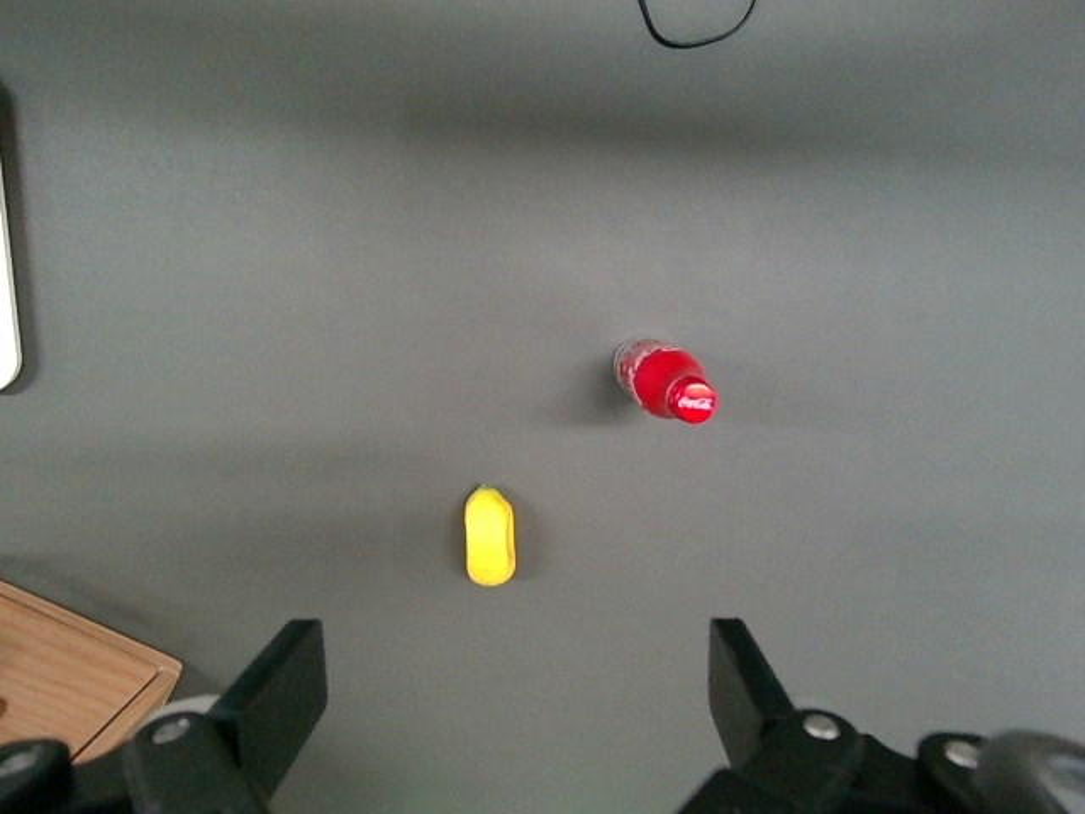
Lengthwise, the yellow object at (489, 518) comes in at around 0.084 meters.
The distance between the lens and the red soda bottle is 0.462 meters.
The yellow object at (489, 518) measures 0.040 meters across.
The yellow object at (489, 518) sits 0.571 meters from the camera.
